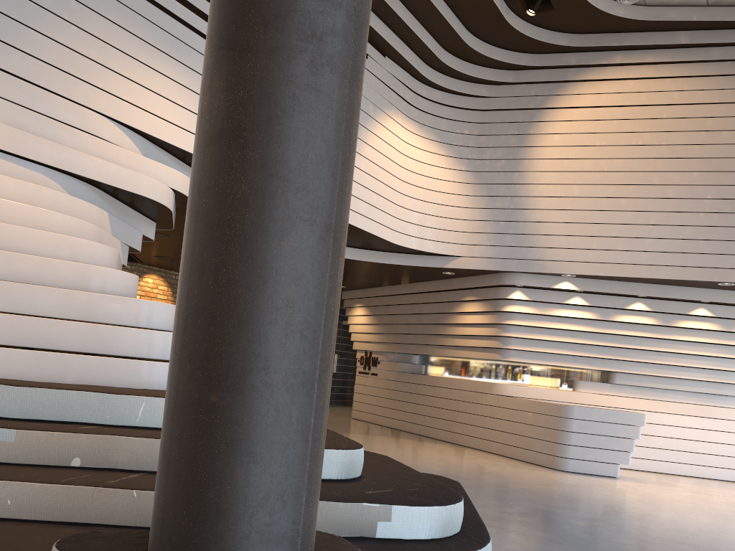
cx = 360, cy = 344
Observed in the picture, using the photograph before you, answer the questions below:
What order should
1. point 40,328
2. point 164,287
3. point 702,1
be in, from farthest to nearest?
1. point 164,287
2. point 702,1
3. point 40,328

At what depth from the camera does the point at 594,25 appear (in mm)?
8373

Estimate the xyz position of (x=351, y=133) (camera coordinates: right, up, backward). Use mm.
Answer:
(-20, 479, -1438)

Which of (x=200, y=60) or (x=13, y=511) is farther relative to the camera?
(x=200, y=60)

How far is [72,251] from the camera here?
13.2ft

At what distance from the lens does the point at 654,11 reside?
26.6 feet

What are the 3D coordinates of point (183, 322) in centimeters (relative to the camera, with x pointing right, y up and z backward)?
(-38, 5, -136)

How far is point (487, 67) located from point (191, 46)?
5020mm

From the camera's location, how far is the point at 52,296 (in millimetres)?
3597

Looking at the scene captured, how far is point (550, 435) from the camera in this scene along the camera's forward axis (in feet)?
28.9

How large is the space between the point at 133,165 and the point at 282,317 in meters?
4.39

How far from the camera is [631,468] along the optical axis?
9.55m

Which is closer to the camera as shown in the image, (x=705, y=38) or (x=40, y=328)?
(x=40, y=328)

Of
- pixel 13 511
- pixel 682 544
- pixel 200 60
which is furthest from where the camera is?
pixel 200 60

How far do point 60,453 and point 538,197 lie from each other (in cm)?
759

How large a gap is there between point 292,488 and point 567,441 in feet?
25.9

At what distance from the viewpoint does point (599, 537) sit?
16.6ft

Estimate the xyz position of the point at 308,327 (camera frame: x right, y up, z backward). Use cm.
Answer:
(-11, 4, -136)

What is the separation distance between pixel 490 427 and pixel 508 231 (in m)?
3.03

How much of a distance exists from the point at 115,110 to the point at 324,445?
4.43m

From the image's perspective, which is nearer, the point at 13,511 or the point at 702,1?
the point at 13,511

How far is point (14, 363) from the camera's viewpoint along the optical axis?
3335mm

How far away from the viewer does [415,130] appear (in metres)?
8.99
